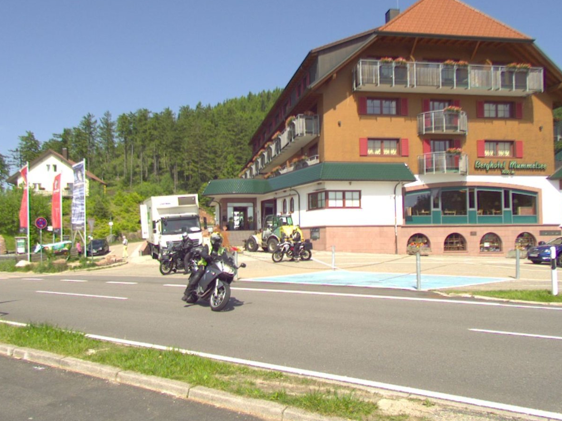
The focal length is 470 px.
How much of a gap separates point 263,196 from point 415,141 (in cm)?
1288

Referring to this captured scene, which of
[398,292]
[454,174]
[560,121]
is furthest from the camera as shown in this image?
[560,121]

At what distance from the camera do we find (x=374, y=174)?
32345mm

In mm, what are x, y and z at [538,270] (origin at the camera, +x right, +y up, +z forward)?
(10568, -2414, 19973)

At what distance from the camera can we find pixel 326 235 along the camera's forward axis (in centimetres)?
3202

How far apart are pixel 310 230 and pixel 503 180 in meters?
15.3

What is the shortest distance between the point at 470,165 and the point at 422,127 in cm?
479

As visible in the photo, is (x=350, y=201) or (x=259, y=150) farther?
(x=259, y=150)

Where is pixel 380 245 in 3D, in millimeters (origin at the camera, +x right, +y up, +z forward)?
(6818, -2327, 32721)

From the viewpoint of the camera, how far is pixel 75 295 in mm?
12647

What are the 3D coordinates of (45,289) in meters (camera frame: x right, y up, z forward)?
(-7.82, -2.53, 15.03)

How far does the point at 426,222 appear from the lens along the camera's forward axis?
3508 centimetres

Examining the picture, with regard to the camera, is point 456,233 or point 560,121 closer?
point 456,233

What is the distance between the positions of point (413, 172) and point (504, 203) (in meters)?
7.86

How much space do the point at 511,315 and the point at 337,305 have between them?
3247mm

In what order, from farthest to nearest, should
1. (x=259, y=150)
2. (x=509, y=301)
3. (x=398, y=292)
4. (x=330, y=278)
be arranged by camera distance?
(x=259, y=150) > (x=330, y=278) > (x=398, y=292) > (x=509, y=301)

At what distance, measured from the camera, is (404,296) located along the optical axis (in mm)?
11590

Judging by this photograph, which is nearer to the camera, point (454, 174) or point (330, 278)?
point (330, 278)

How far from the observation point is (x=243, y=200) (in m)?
42.7

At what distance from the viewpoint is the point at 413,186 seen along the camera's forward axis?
34843 millimetres

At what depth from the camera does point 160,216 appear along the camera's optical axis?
84.6 ft

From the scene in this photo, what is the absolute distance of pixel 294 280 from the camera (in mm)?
16733

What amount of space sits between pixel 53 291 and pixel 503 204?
3820 centimetres
